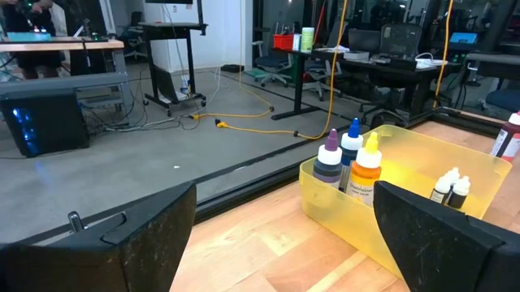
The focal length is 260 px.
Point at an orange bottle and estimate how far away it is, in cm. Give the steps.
Pixel: (366, 170)
Endpoints: (353, 164), (380, 171)
Size in pixels = sqrt((380 - 353)^2 + (171 - 164)^2) = 28 px
Actual size ≈ 3.1 cm
Distance = focal length * actual size / size in pixels = 260 * 3.1 / 28 = 28.8 cm
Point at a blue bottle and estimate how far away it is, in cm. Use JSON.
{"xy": [351, 139], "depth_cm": 34.5}
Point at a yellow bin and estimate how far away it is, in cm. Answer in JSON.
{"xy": [419, 157], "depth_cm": 45.3}
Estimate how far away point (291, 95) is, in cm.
365.7
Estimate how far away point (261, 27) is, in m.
4.113
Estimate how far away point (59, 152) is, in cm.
215.6
